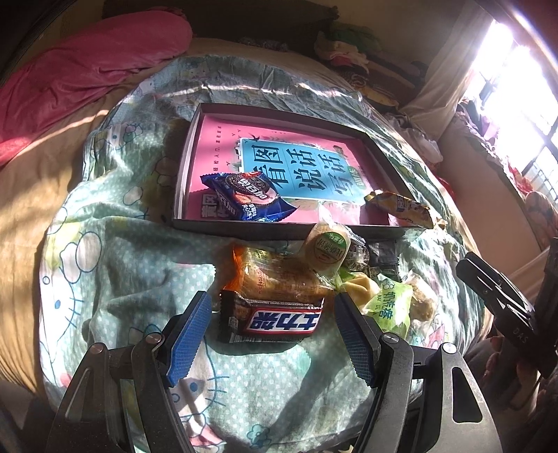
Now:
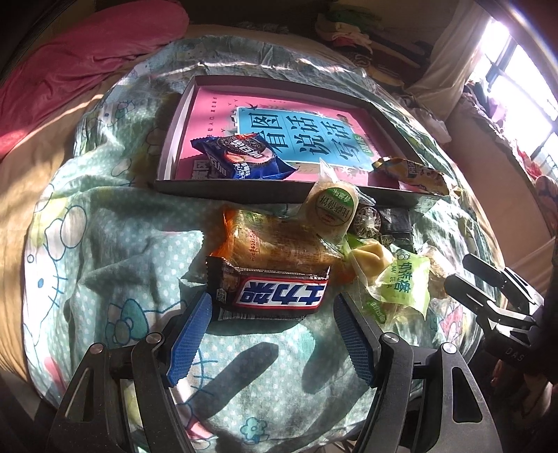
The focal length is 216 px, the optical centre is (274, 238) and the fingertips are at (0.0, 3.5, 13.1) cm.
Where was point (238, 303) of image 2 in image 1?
[248, 329]
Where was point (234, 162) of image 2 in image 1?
[242, 203]
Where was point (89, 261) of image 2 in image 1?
[107, 287]
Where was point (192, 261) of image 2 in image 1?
[207, 292]
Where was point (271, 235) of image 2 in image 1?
[275, 271]
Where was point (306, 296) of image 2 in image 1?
[304, 323]
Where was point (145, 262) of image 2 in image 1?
[166, 293]
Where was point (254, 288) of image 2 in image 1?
[262, 317]
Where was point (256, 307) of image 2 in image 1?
[263, 332]
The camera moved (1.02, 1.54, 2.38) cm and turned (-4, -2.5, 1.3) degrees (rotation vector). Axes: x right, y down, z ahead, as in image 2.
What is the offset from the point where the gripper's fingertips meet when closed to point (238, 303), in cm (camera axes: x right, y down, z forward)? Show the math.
Same point in image 1: (248, 329)
Lens distortion: small
Without the rotation = (248, 329) rotated by (4, 2.5, -1.3) degrees = (260, 312)
Parallax in x = 260 - 238 = 22 px
Pixels from centre = 260 - 274 = -14 px
Depth = (focal length · move right - pixels from centre · move ahead) / parallax = (216 · 1.02 - (-14) · 2.38) / 22 = (220.32 - (-33.32)) / 22 = 253.64 / 22 = 11.5 cm
Right of the camera ≈ -2.0 cm
Down from the camera ≈ 3.6 cm
Offset = (right, down, depth) - fingertips = (-2.0, 3.6, 11.5) - (0.0, 3.5, 13.1) = (-2.0, 0.1, -1.6) cm
Between the fingers? yes
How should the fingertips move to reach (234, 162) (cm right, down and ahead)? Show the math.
Same point in image 1: (242, 203)
Lens distortion: too large to triangulate
Depth ≈ 15.3 cm
Right of the camera ≈ -3.0 cm
Down from the camera ≈ -5.8 cm
Offset = (right, down, depth) - fingertips = (-3.0, -5.8, 15.3) - (0.0, 3.5, 13.1) = (-3.0, -9.3, 2.2) cm
Between the fingers? no
